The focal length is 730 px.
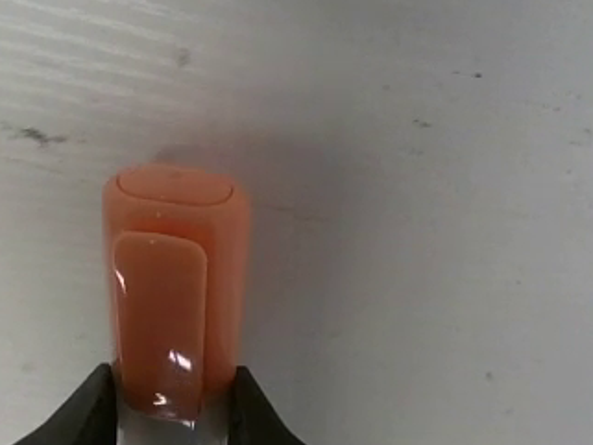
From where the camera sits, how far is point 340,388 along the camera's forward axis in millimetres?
158

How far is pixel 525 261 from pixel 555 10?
0.149 feet

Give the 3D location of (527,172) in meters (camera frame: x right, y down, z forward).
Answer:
(0.039, -0.008, 0.132)

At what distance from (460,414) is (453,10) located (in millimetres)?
87

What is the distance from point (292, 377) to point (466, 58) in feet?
0.242

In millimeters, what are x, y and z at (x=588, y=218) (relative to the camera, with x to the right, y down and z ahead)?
(52, 0, 137)

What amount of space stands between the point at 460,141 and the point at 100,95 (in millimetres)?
62

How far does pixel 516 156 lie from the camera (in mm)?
130

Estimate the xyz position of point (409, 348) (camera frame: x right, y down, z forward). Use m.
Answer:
(0.023, 0.026, 0.152)

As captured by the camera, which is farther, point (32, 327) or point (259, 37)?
point (32, 327)

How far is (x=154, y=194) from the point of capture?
12.0 centimetres

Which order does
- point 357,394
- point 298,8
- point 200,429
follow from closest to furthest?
point 298,8
point 200,429
point 357,394

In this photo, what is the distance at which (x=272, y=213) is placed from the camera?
0.136 m

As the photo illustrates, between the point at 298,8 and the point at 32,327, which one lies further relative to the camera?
the point at 32,327

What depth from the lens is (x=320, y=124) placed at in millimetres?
127

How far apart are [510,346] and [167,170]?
0.078 metres

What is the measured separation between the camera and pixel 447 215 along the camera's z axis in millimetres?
136

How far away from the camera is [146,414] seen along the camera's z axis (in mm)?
136

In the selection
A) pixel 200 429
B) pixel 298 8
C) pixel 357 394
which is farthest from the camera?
pixel 357 394

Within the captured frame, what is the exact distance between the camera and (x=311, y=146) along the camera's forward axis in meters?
0.129

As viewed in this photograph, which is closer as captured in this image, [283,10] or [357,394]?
[283,10]

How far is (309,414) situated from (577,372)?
57 mm

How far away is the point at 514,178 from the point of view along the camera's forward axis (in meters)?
0.132
